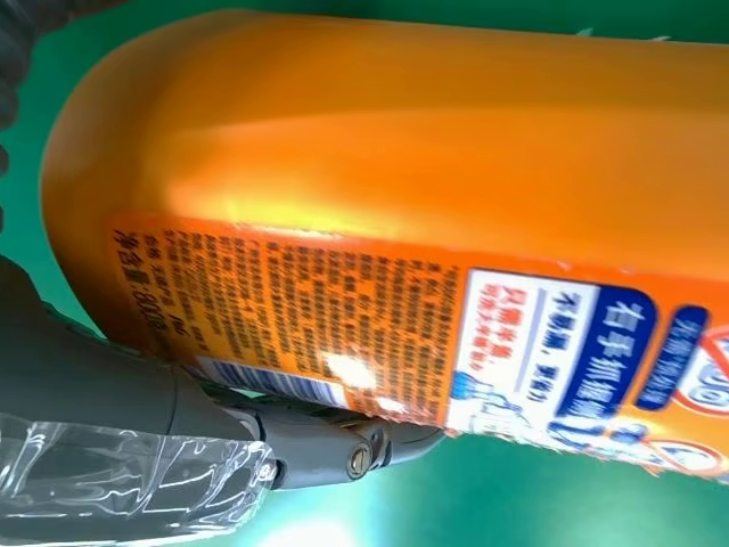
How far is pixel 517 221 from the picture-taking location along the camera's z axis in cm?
7.3

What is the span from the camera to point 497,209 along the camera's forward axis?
74 millimetres

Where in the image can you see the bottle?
[449,170]

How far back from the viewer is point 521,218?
73 millimetres

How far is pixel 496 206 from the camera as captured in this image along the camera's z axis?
0.07 m
